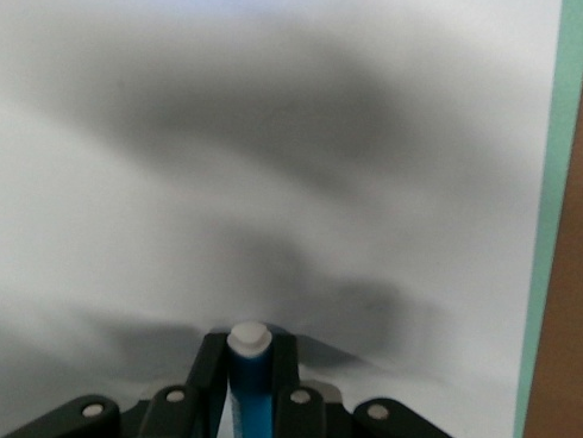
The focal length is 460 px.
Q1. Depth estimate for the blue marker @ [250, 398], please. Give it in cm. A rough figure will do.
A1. Roughly 15 centimetres.

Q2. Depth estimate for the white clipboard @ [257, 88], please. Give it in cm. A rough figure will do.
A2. Roughly 13 centimetres.

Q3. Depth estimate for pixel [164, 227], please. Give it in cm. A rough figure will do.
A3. Roughly 15 centimetres.

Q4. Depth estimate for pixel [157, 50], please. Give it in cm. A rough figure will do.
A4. Roughly 13 centimetres.

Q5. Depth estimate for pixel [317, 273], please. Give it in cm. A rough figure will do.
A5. Roughly 15 centimetres.

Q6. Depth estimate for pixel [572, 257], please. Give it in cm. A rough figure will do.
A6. Roughly 15 centimetres.

